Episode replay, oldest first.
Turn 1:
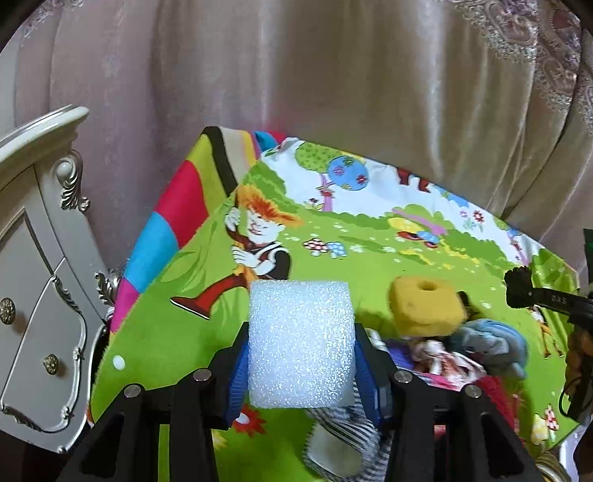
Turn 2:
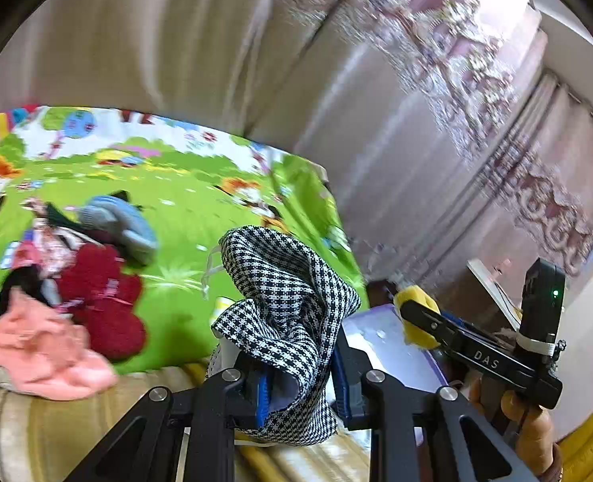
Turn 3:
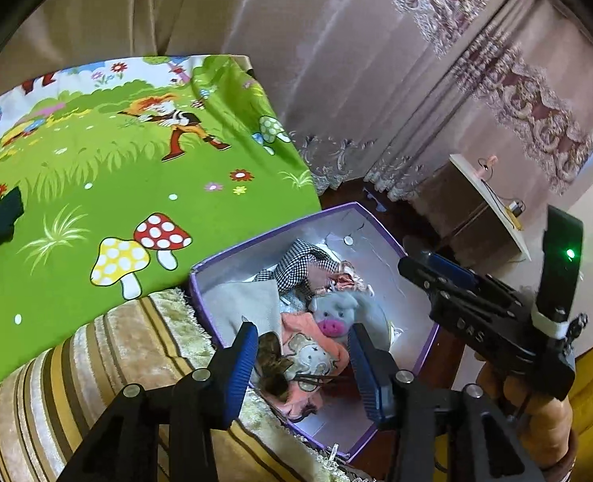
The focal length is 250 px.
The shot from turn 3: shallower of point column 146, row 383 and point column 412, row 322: Point column 146, row 383
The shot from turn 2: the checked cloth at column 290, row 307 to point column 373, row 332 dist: 49.3 centimeters
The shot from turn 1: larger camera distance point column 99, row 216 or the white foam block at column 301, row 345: Point column 99, row 216
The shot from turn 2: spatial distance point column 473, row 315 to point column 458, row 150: 128.2 centimeters
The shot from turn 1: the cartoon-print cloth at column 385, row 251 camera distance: 38.3 centimeters
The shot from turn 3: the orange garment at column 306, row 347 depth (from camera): 25.3 centimeters
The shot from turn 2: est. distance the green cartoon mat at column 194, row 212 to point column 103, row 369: 32.9 centimeters
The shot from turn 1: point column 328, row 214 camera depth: 44.2 centimeters
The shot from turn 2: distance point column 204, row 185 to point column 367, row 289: 144.7 centimeters
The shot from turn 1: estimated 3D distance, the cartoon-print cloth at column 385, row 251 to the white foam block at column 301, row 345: 32.0 centimeters
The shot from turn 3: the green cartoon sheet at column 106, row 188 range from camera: 23.0 centimeters
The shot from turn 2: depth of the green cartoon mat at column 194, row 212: 41.8 centimeters
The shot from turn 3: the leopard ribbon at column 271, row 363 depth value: 22.1 centimeters
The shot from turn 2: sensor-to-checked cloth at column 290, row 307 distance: 10.7 centimeters
